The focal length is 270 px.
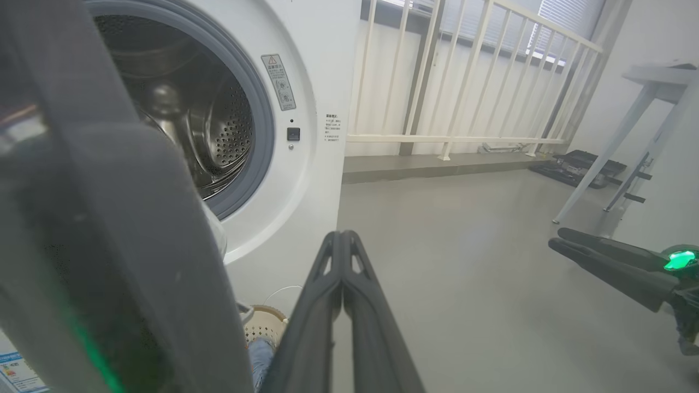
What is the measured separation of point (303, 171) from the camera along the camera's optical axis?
478 mm

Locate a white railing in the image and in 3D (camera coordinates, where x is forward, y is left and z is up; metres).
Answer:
(463, 82), at (1.468, -0.637, 0.590)

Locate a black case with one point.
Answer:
(579, 166)

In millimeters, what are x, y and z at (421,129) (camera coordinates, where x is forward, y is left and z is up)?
(1578, -433, 356)

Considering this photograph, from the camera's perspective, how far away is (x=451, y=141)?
63.98 inches

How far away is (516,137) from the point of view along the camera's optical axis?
1871mm

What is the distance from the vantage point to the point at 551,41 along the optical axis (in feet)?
5.213

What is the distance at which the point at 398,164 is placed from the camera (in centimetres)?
159.5

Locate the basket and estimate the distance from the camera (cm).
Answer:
(264, 321), 50.4 cm

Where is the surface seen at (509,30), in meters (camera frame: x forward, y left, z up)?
(1.429, -0.878, 0.868)

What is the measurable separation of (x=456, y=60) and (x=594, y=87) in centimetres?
134.7

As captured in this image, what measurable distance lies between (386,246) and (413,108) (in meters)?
0.882

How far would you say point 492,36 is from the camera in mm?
1405

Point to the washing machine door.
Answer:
[108, 219]

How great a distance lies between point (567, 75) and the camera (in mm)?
1792

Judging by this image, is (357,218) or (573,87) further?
(573,87)

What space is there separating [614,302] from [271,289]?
3.383ft

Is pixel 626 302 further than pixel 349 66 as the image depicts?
Yes

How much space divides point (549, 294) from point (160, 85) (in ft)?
3.904

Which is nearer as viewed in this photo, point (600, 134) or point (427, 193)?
point (427, 193)

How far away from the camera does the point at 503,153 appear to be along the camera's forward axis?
1884 millimetres
